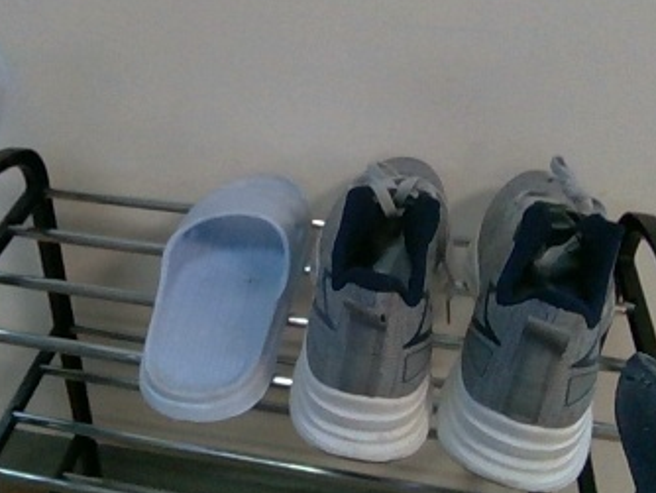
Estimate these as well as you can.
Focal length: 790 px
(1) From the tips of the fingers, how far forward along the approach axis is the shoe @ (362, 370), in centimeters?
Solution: 26.3 cm in the pointing direction.
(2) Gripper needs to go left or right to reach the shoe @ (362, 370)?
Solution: Right.
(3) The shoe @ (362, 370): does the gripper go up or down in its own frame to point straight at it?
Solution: It's down.
